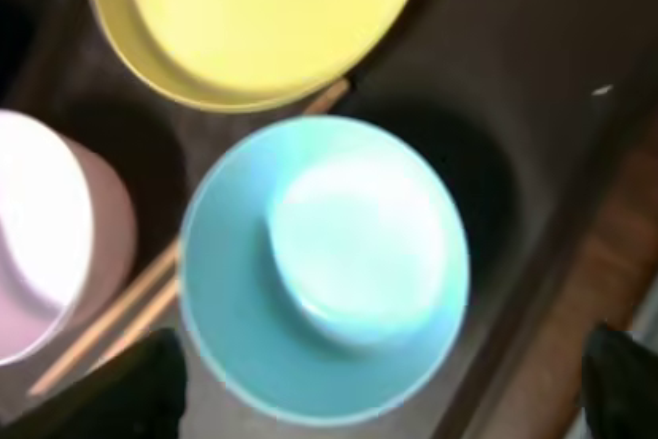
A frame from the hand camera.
What side-to-side motion aligns the claw with the blue bowl at 323,264, in cm? Use signs: + is left.
2.5

Along the line the hand is pointing, how far ahead of the fingertips does the blue bowl at 323,264 lie, in cm?
13.8

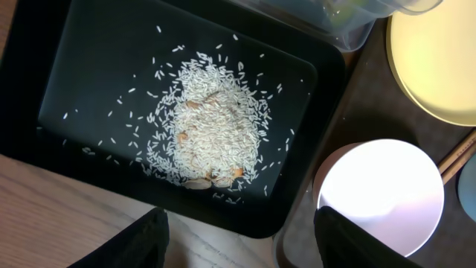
What side-to-side motion aligns the claw with the black tray at 90,74, in cm? Count left as positive.
14.6

Along the line the hand is pointing, how far ahead of the fingertips does the black tray at 90,74 lie, in cm?
16.6

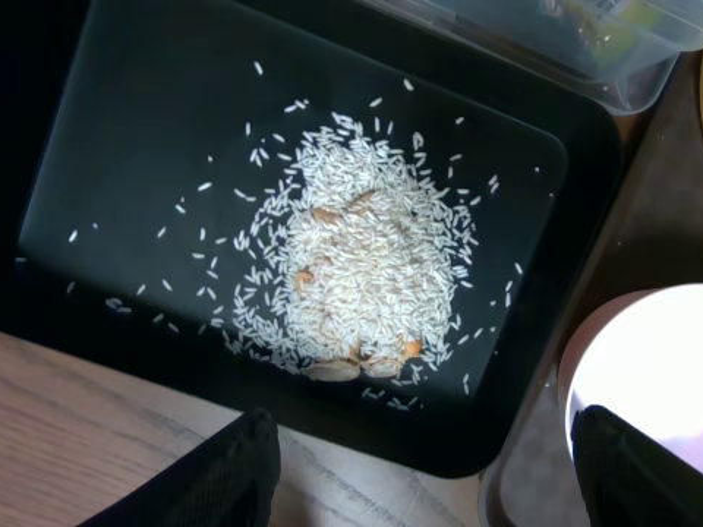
What side-to-side motion aligns the claw with the black tray at 53,174, in cm? Positive means left.
18.4

Along the line the hand is pointing, how far ahead of the fingertips does the black tray at 53,174 lie, in cm?
15.9

